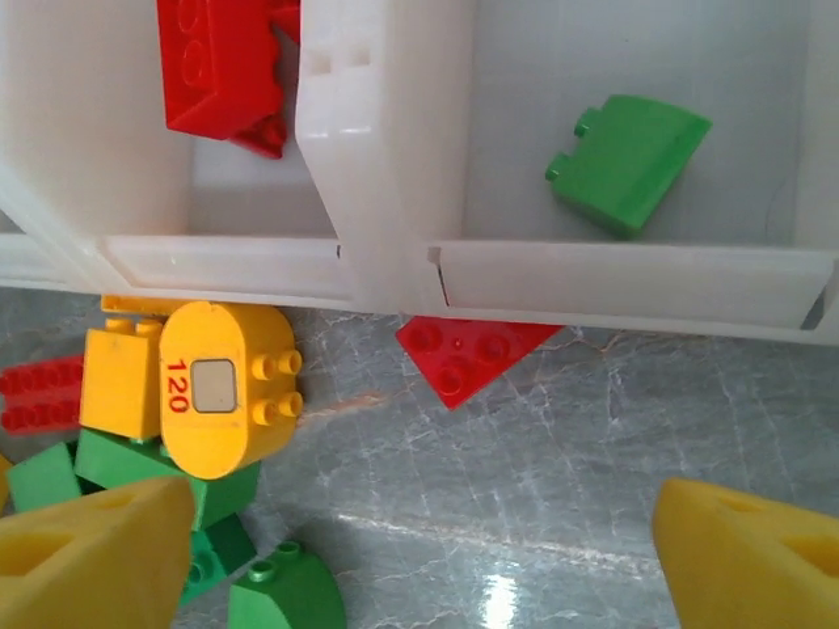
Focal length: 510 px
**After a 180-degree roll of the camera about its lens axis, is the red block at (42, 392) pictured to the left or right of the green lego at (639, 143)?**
Right.

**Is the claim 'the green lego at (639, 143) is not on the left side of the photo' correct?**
Yes.

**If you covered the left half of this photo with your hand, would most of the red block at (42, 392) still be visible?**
No.

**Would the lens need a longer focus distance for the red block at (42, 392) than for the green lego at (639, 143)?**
Yes.

